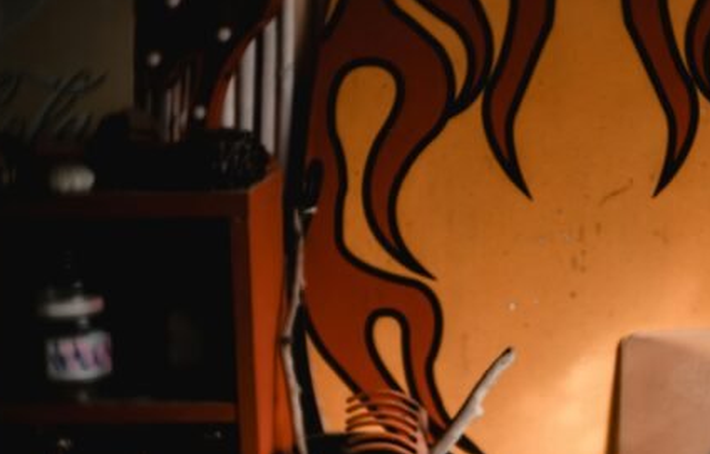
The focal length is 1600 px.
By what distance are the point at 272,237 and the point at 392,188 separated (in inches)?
8.1

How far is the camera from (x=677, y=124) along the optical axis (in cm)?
232

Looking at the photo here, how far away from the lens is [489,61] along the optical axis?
7.70ft

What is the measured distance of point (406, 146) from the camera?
7.78 ft

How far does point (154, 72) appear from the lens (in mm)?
2400

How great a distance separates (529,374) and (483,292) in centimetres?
14

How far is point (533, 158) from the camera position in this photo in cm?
235

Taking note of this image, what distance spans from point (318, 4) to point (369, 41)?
9cm

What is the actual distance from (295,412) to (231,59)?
0.52 m

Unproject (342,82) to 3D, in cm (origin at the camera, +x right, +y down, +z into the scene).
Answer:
(-2, -21, 237)

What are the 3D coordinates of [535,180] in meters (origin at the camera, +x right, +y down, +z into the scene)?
(0.26, -0.07, 2.35)

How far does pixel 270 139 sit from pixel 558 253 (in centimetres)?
46

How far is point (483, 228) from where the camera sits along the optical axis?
2.37 metres

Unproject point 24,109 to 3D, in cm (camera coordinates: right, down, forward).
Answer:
(-48, -17, 243)

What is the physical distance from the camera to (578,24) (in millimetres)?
2324

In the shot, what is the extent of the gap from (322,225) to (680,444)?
2.03 feet

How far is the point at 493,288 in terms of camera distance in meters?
2.37

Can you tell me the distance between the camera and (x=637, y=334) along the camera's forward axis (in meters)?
2.35
